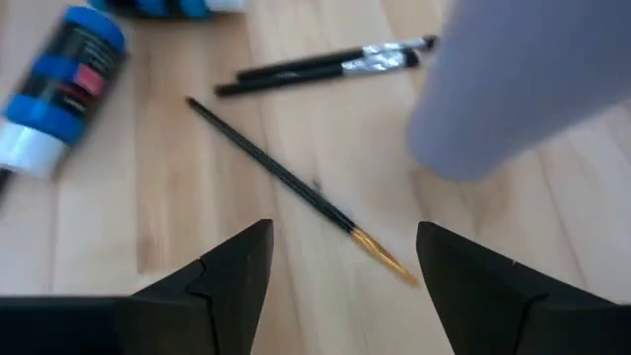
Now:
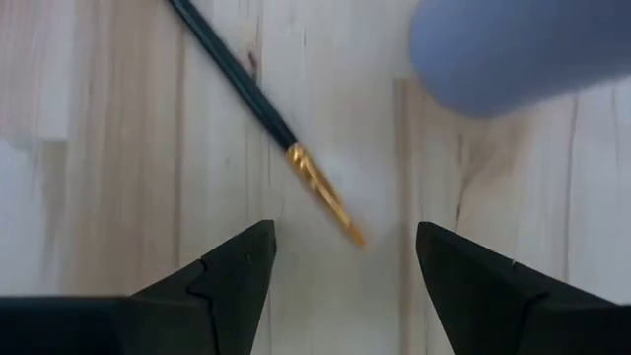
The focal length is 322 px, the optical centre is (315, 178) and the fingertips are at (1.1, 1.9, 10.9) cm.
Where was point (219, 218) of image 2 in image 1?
[320, 293]
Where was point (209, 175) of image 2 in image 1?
[306, 261]
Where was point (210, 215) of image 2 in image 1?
[314, 291]
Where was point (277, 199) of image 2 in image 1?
[353, 267]
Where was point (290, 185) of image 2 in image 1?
[358, 255]
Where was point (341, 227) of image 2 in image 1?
[400, 276]
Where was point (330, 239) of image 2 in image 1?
[395, 286]
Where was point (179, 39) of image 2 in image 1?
[270, 181]
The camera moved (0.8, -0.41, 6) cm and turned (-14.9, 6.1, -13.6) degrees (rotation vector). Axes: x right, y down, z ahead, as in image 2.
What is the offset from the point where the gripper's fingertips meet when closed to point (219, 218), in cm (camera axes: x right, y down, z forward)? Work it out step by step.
Same point in image 1: (320, 293)
Lens distortion: small
Without the rotation = (320, 293) rotated by (14.9, -6.1, 13.6) degrees = (270, 200)
Parallax in x = 270 - 219 = 51 px
Pixels from centre = 270 - 315 = -45 px
Depth = (focal length × move right - pixels from centre × move ahead) / parallax = (322 × 0.8 - (-45) × 6) / 51 = (257.6 - (-270)) / 51 = 527.6 / 51 = 10.3 cm
Right of the camera = (x - centre x) × depth / focal length = (219 - 315) × 10.3 / 322 = -3.1 cm
Down from the camera = (y - centre y) × depth / focal length = (218 - 178) × 10.3 / 322 = 1.3 cm
From the fingertips = (right, down, depth) - fingertips = (-3.1, 1.3, 10.3) - (1.1, 1.9, 10.9) = (-4.2, -0.6, -0.6) cm
Would closing now pinch that exact spot? maybe
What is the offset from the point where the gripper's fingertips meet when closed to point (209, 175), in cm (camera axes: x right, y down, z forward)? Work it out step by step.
Same point in image 1: (306, 261)
Lens distortion: small
Without the rotation = (306, 261) rotated by (14.9, -6.1, 13.6) degrees = (263, 168)
Parallax in x = 263 - 209 = 54 px
Pixels from centre = 263 - 315 = -52 px
Depth = (focal length × move right - pixels from centre × move ahead) / parallax = (322 × 0.8 - (-52) × 6) / 54 = (257.6 - (-312)) / 54 = 569.6 / 54 = 10.5 cm
Right of the camera = (x - centre x) × depth / focal length = (209 - 315) × 10.5 / 322 = -3.5 cm
Down from the camera = (y - centre y) × depth / focal length = (175 - 178) × 10.5 / 322 = -0.1 cm
From the fingertips = (right, down, depth) - fingertips = (-3.5, -0.1, 10.5) - (1.1, 1.9, 10.9) = (-4.6, -2.0, -0.4) cm
Would closing now pinch that exact spot? no
